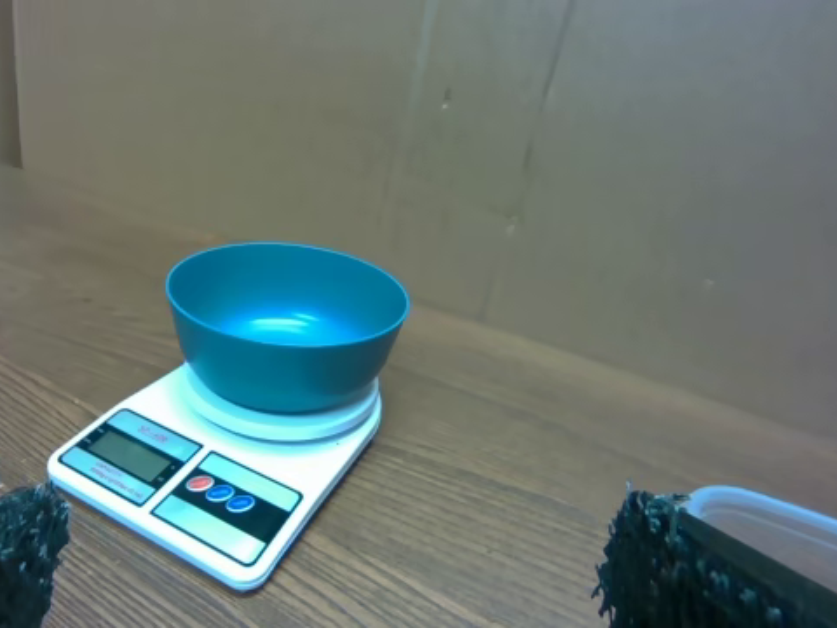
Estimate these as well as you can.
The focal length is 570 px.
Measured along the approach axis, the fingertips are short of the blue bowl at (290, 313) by 357 mm.
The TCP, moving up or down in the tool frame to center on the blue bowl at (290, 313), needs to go 126 mm down.
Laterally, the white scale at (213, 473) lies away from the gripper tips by 78 mm left.
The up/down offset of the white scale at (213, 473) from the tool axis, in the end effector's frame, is 156 mm down.
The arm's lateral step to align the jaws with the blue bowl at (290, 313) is 46 mm left.
